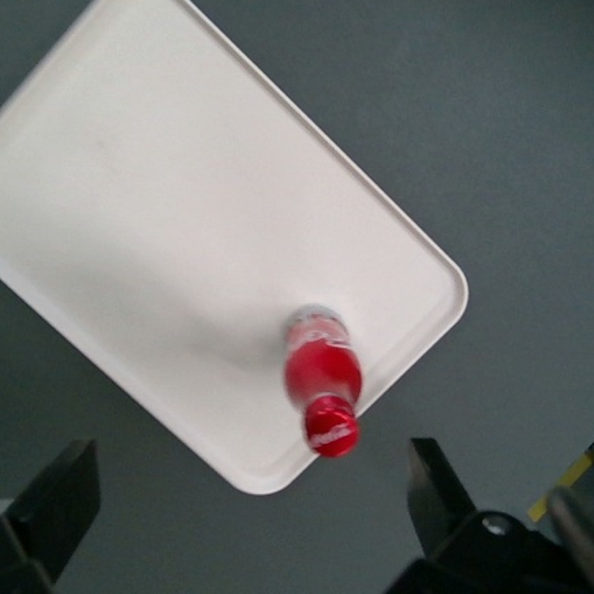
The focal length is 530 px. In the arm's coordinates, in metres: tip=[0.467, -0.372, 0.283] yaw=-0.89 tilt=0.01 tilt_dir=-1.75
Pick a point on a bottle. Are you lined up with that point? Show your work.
Bottle: pixel (321, 372)
Spot straight below the gripper: (268, 288)
Error right in the image ≈ 0.033 m
Error up in the image ≈ -0.026 m
Image right, in the arm's axes = (cos(yaw), sin(yaw)) = (cos(-0.89), sin(-0.89)) = (0.629, -0.777)
Image up, in the arm's axes = (-sin(yaw), cos(yaw)) = (0.777, 0.629)
Move = error right · image right + error up · image up = 0.033 · (0.629, -0.777) + (-0.026) · (0.777, 0.629) = (0.001, -0.042) m
New position = tip + move = (0.467, -0.372) + (0.001, -0.042) = (0.468, -0.414) m
Distance to move = √(0.001² + (-0.042)²) = 0.042 m
Lined up (within 0.02 m)? 0.042 ≥ 0.02, so no
